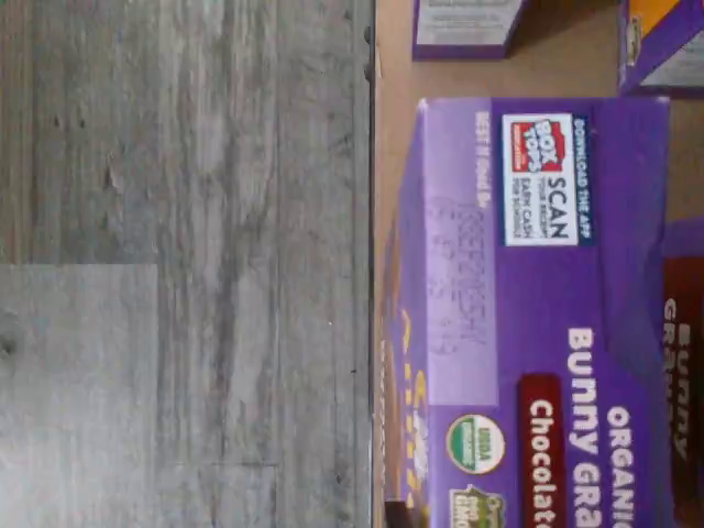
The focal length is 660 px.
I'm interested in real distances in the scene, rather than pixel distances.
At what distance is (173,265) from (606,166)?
32.6 cm

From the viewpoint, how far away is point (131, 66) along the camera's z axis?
419mm

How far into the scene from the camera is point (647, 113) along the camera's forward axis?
138 millimetres

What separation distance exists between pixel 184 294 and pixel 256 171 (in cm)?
8.9

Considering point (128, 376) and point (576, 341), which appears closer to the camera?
point (576, 341)

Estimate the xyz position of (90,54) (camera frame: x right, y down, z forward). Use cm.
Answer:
(-17.0, -13.9, 42.1)

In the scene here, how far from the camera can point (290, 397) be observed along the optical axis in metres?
0.412

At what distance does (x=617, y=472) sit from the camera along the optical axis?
0.442 feet

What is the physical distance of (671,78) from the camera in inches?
11.98

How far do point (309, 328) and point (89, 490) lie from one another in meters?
0.169

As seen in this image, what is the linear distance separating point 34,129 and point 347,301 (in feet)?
0.739

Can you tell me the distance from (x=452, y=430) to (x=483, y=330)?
2.2 centimetres

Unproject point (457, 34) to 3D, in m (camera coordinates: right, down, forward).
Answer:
(0.044, -0.111, 0.307)

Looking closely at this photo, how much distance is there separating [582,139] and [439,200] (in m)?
0.032

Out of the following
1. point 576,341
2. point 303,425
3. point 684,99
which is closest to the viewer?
point 576,341

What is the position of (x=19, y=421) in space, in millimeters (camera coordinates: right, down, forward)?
(-214, 91, 418)

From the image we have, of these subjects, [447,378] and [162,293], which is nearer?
[447,378]

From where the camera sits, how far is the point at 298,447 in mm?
411

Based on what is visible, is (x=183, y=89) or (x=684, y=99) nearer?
(x=684, y=99)

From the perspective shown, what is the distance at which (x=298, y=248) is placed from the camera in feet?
1.357

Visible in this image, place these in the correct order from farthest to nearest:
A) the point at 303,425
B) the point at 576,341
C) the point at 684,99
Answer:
the point at 303,425 > the point at 684,99 > the point at 576,341

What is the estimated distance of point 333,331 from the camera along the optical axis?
1.351ft

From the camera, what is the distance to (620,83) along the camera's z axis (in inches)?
13.02
